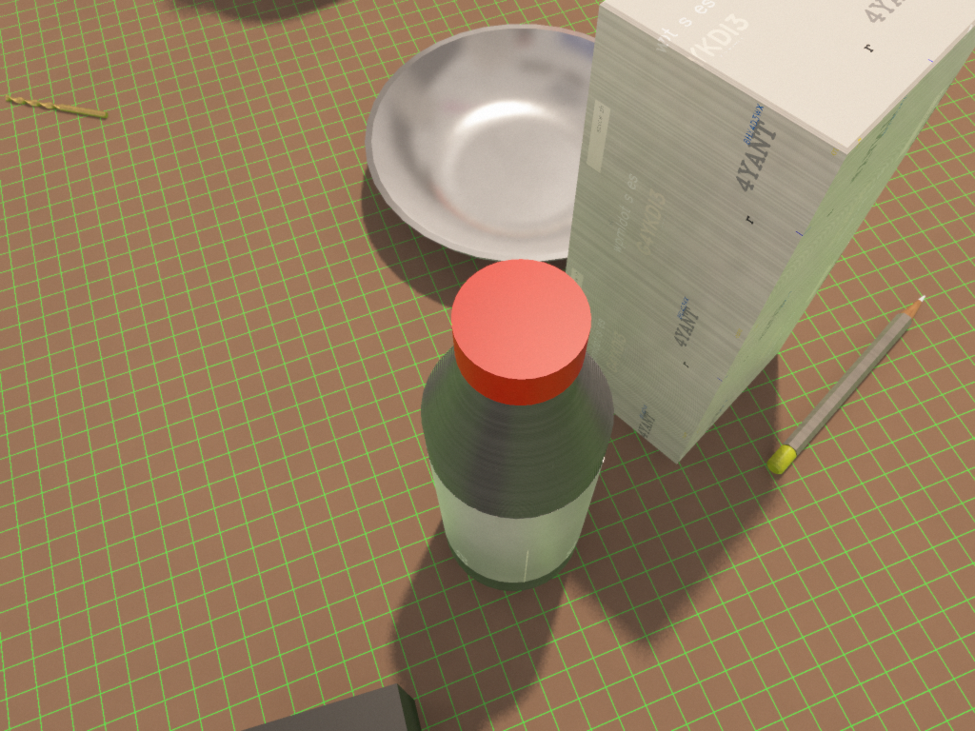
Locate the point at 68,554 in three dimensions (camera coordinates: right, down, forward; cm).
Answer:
(-16.0, 7.2, 30.6)

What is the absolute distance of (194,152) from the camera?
1.307ft

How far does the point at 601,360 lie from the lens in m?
0.30

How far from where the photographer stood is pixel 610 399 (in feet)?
0.70

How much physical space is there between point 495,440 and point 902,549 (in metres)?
0.20

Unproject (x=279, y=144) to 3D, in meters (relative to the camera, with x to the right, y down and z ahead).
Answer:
(-0.104, -0.110, 0.400)

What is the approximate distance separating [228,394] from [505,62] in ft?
0.69

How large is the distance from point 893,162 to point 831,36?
2.49 inches

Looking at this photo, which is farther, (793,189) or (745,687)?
(745,687)

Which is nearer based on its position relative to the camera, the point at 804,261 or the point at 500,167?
the point at 804,261

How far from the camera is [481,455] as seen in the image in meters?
0.19

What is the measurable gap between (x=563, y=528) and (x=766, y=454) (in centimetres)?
12.2

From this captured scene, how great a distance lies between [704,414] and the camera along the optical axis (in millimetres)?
275

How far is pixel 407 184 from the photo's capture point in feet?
1.21

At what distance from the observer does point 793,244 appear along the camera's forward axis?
7.46 inches

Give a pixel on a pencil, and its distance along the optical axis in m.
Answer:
(842, 389), 0.326 m

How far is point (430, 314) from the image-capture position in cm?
35.3
